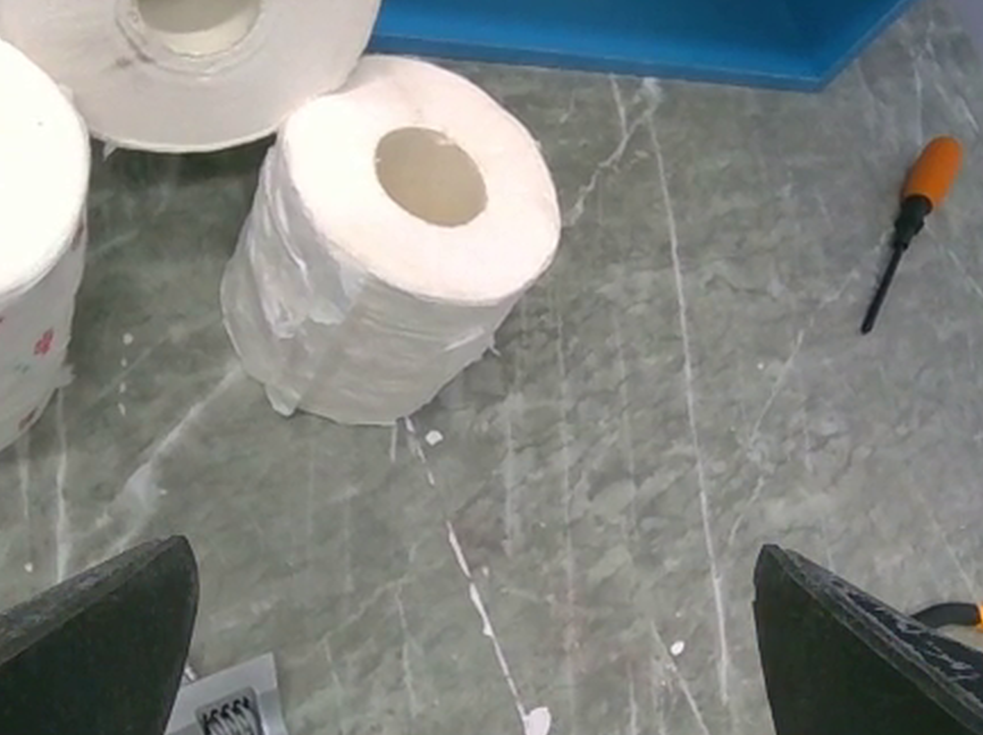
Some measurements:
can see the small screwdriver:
YES
